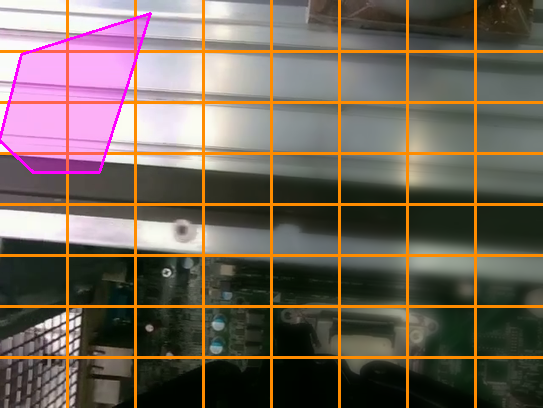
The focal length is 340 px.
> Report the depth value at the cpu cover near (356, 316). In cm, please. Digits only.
21.8
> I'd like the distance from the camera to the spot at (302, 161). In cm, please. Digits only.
25.0
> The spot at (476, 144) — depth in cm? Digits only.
24.7
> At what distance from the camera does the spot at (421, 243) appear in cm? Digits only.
7.2
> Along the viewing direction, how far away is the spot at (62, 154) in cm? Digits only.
25.0
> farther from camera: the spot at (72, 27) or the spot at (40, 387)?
spot at (72, 27)
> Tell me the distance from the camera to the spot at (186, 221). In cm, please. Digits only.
7.3
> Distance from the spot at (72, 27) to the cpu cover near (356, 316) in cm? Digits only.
29.3
